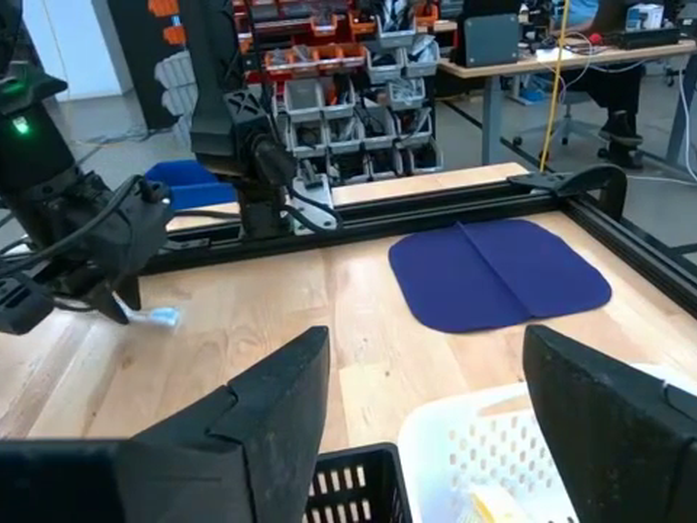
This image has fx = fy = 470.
Compare the depth of the spot at pixel x=490, y=438 and the handle at x=157, y=315. Which is farther? The handle at x=157, y=315
Any idea how far the spot at pixel x=490, y=438 is from the handle at x=157, y=315? Round it. 36 cm
What distance is the spot at pixel x=225, y=76 from the camera at? Round it. 45 cm
how far is the spot at pixel x=225, y=76 from the spot at pixel x=115, y=111 in real life
Round it. 487 cm
I'm wondering how far the spot at pixel x=648, y=334 is from the spot at pixel x=508, y=118. Round it. 361 cm
Say how far the spot at pixel x=195, y=320 is from the spot at pixel x=31, y=195. Round it. 17 cm
Need depth of the spot at pixel x=508, y=118 from the camera. Round it. 361 cm
Say the depth of the spot at pixel x=195, y=320. Round it. 46 cm
